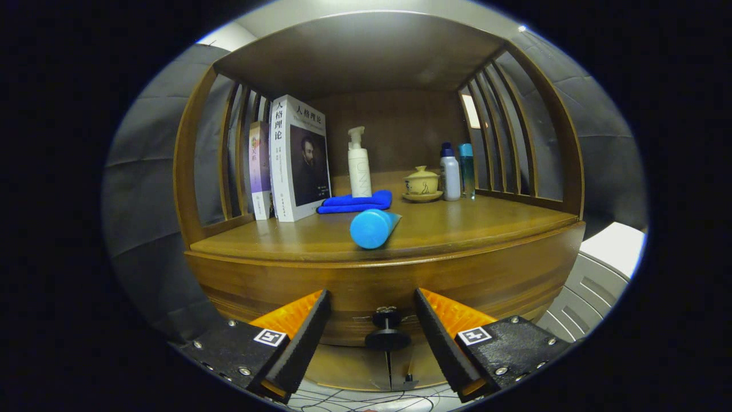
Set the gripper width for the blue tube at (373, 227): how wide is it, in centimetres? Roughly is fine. 3 centimetres
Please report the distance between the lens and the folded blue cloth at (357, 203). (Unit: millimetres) 343 millimetres
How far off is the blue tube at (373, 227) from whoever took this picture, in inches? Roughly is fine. 6 inches
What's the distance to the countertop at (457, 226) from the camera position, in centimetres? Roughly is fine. 19 centimetres
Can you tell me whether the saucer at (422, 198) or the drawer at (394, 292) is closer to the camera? the drawer
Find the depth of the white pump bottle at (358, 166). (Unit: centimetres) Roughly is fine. 37 centimetres
